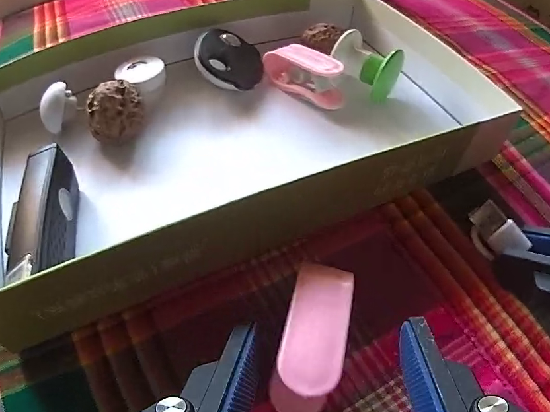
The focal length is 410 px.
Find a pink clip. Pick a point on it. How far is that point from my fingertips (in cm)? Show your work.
Where the fingertips would meet: at (329, 331), depth ≈ 13.1 cm
Pink clip: at (313, 344), depth ≈ 10.9 cm
Ahead = object depth − fingertip depth = 10.9 − 13.1 = -2.2 cm
Right of the fingertips ≈ -0.4 cm
Down from the fingertips ≈ -0.2 cm
Total distance = √(ahead² + right² + down²) = √((-2.2)² + (-0.4)² + (-0.2)²) = 2.2 cm
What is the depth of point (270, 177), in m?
0.175
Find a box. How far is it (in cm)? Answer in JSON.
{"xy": [224, 226], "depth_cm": 12.3}
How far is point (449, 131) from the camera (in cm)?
15.5
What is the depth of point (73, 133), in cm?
17.3
